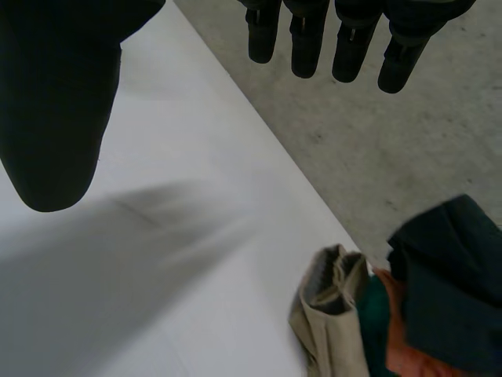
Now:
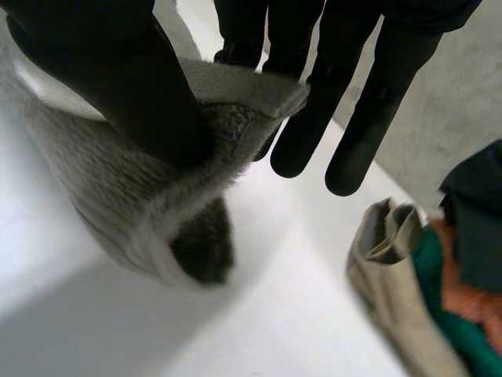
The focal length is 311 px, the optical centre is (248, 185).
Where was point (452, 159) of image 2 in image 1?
[399, 213]
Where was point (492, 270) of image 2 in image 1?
[438, 333]
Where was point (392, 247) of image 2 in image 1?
[339, 295]
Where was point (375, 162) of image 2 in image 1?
[326, 207]
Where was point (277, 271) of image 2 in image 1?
[214, 311]
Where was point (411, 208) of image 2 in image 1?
[359, 257]
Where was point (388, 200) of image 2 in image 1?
[338, 246]
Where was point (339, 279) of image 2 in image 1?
[280, 326]
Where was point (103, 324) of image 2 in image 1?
out of view
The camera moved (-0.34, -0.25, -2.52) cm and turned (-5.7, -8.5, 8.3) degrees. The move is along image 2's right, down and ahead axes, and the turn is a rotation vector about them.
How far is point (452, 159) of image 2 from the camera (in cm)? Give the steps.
Same point in image 1: (399, 213)
Lens distortion: small
Corrected for the turn = (399, 213) rotated by (5.7, 8.5, -8.3) degrees = (461, 156)
Disparity in x = 461 - 452 = 9 px, too small to triangulate
Depth ≈ 60.3 cm
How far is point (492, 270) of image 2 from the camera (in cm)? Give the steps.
Same point in image 1: (438, 333)
Lens distortion: small
Corrected for the turn = (438, 333) rotated by (5.7, 8.5, -8.3) degrees = (518, 277)
Disparity in x = 518 - 492 = 26 px
Pixels from centre = 518 - 248 = 270 px
Depth = (focal length * move right - pixels from centre * move ahead) / disparity = (311 * (-0.34) - 270 * (-2.52)) / 26 = (-105.74 - (-680.4)) / 26 = 574.66 / 26 = 22.1 cm
